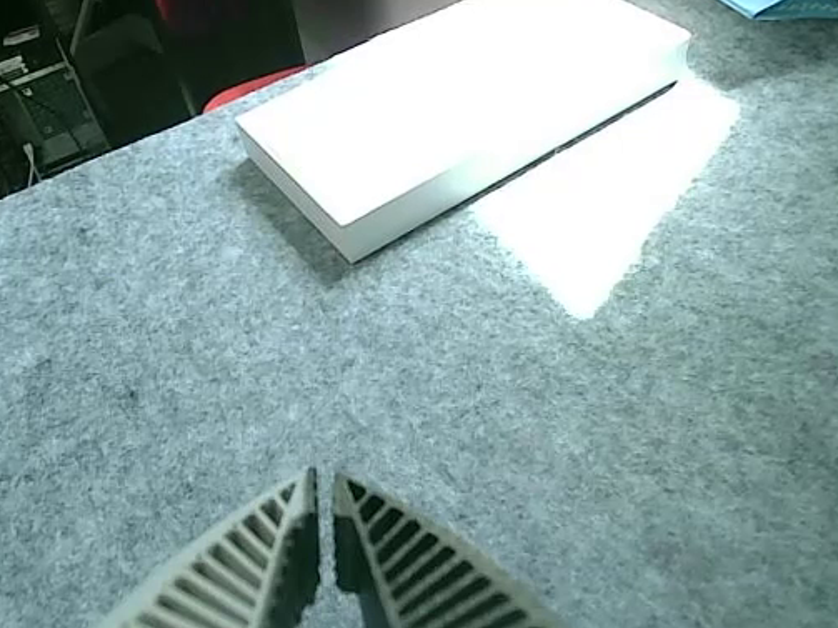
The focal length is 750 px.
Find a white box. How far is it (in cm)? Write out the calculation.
Position in the image: (423, 115)
Opposite edges: (285, 193), (624, 4)
Size in the image = √((624 − 285)² + (193 − 4)²) = 388 px
Physical size ≈ 18.9 cm
Depth = focal length × physical size ÷ size in the image = 750 × 18.9 ÷ 388 = 36.5 cm
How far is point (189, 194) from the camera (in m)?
0.361
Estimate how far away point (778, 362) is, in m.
0.254
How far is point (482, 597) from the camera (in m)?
0.099
